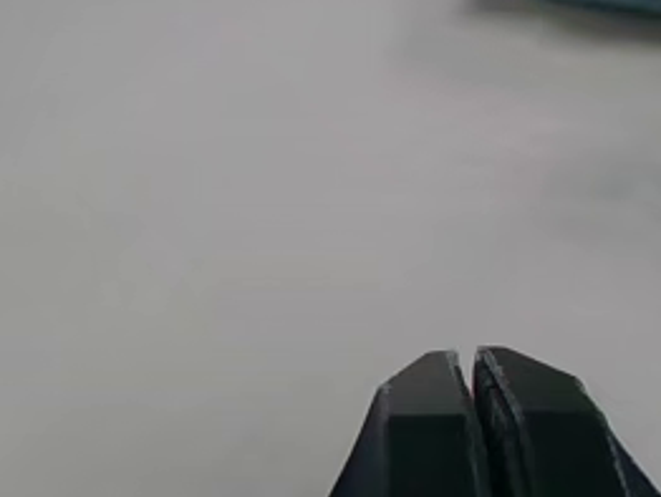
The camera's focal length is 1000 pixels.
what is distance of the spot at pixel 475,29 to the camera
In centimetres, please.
37.8

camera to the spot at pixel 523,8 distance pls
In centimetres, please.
39.3

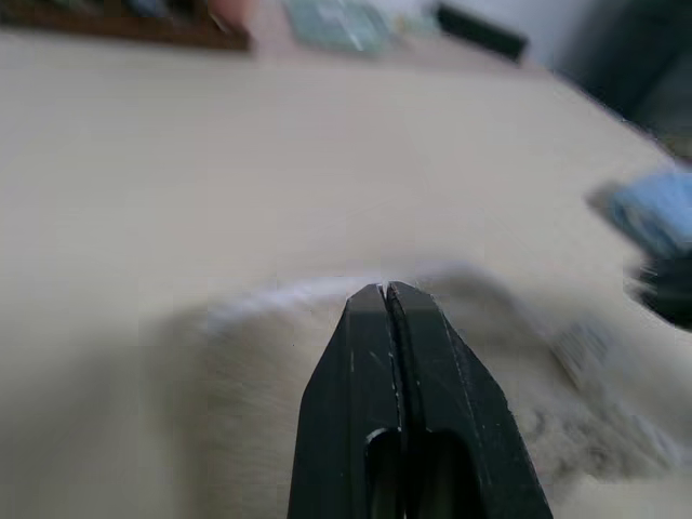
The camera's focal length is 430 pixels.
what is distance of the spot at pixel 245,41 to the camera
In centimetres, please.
40.4

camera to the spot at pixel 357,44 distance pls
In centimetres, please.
49.6

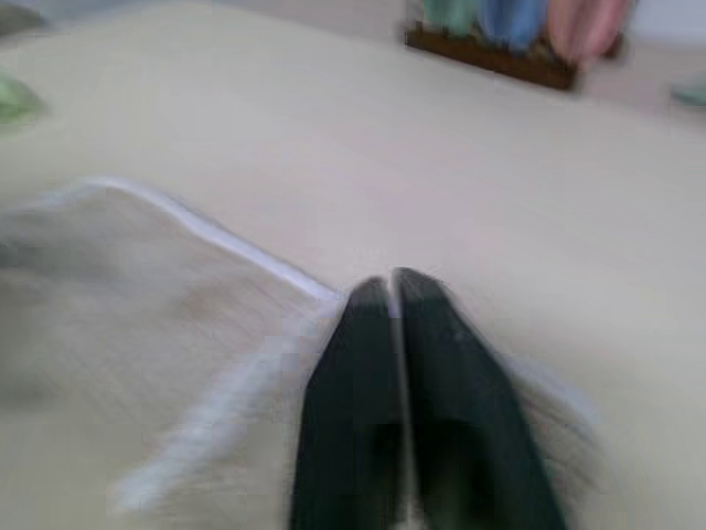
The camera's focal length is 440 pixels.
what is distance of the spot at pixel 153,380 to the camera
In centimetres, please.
18.9

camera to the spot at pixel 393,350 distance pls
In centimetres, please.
6.8

